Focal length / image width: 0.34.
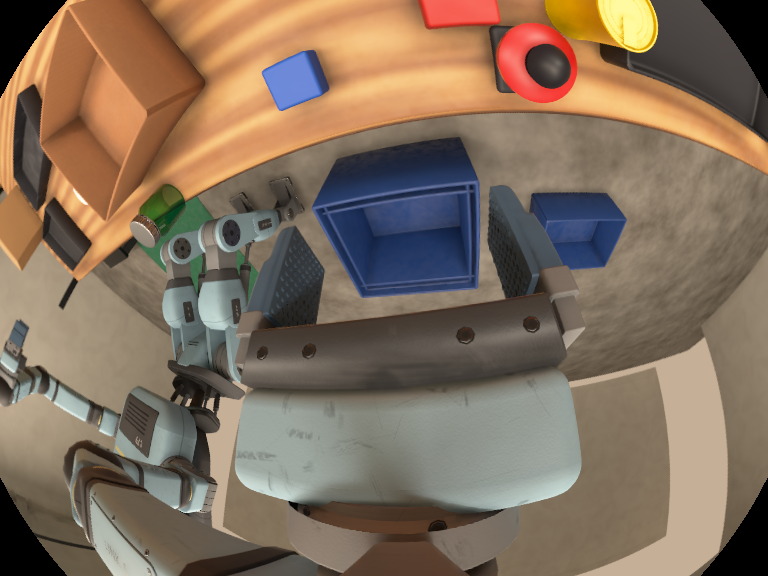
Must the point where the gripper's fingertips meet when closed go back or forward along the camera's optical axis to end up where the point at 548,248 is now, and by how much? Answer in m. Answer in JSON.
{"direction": "back", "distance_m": 0.052}

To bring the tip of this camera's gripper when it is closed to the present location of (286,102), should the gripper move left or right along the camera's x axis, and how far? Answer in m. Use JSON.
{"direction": "left", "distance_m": 0.099}

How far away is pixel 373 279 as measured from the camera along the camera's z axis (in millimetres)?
1206

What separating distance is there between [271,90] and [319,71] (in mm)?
49

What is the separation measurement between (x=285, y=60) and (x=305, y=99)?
4.6cm

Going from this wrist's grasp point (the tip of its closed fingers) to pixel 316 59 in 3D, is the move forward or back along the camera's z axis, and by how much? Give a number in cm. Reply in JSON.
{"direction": "forward", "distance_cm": 4.0}

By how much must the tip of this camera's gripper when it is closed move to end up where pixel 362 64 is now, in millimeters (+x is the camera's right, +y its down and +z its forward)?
(-27, -184, 52)

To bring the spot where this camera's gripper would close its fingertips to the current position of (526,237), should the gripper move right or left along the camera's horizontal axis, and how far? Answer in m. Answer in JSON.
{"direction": "right", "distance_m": 0.045}

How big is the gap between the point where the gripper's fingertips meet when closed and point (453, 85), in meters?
0.189

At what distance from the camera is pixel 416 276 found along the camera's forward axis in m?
1.151

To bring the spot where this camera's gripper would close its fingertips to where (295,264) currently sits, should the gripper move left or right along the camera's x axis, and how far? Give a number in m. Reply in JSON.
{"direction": "left", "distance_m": 0.048}

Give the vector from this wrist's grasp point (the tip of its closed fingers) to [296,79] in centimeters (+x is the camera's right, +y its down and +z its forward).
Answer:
(-8.5, -16.0, 4.3)

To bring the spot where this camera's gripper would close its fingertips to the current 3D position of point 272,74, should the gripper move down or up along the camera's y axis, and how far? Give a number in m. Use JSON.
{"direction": "up", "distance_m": 0.168}

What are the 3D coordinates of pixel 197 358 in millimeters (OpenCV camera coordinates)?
(-660, 249, 724)

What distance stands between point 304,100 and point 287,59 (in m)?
0.046

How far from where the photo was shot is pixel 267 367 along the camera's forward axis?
0.231ft

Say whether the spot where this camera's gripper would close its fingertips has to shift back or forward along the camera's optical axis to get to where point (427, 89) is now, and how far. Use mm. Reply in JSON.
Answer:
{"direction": "forward", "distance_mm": 69}

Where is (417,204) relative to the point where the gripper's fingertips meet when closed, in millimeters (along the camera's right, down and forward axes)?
(156, -375, 1069)

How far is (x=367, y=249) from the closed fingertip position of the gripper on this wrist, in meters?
1.152

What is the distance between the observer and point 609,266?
4.422 ft
